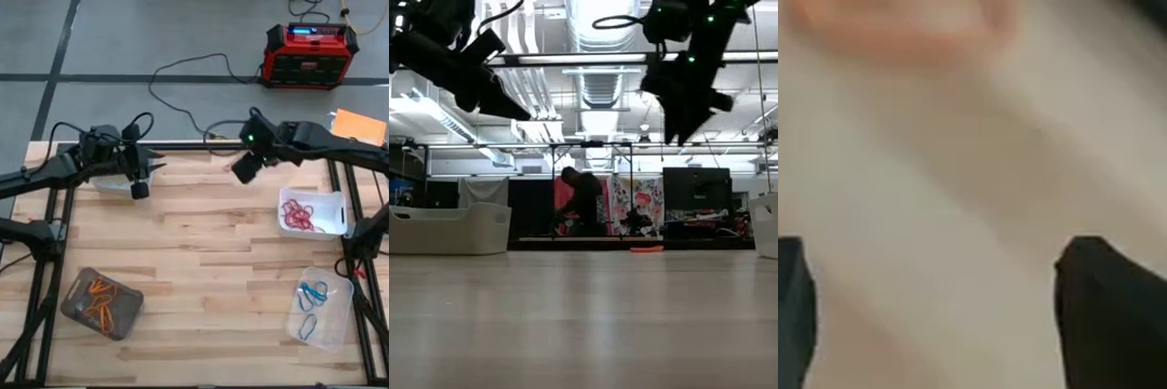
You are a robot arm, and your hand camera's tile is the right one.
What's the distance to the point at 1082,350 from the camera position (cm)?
That's 10.0 cm.
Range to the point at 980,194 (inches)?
It's about 11.7 in away.
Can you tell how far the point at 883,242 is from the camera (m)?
About 0.289 m.
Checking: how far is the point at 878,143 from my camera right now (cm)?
Maybe 29.1 cm.
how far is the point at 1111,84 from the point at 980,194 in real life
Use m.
About 0.062 m, straight-line.
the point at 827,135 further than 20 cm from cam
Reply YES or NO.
YES
